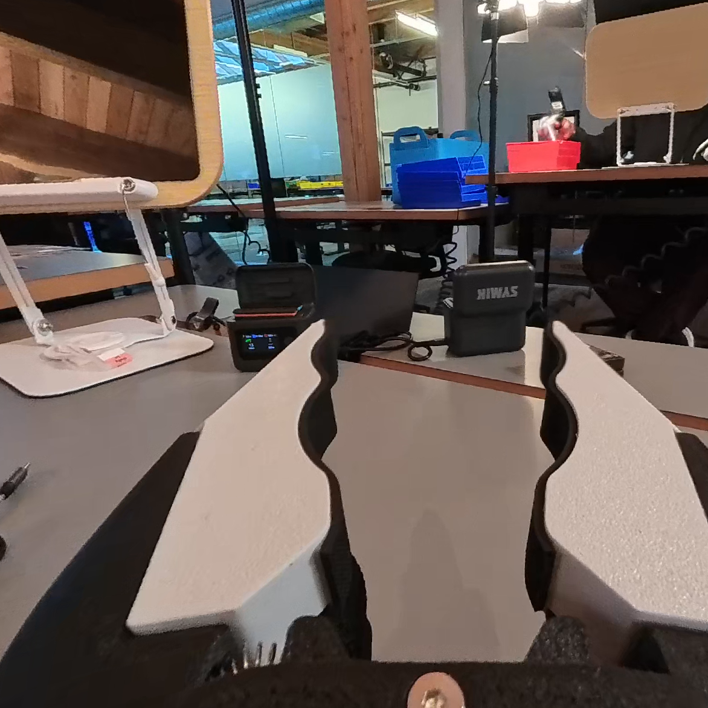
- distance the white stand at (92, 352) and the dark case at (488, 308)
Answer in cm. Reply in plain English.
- Measured in 3D, the distance from the white stand at (92, 352) to the dark case at (488, 308) is 40 cm.
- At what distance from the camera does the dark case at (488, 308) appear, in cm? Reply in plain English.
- The range from the camera to the dark case at (488, 308) is 43 cm.
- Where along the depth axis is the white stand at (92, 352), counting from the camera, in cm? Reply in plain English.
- The white stand at (92, 352) appears at a camera distance of 55 cm.
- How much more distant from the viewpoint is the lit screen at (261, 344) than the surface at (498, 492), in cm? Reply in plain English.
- The distance from the camera to the lit screen at (261, 344) minus the distance to the surface at (498, 492) comes out to 21 cm.
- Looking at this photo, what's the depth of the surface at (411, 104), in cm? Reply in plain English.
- From the lens, the surface at (411, 104) is about 428 cm away.
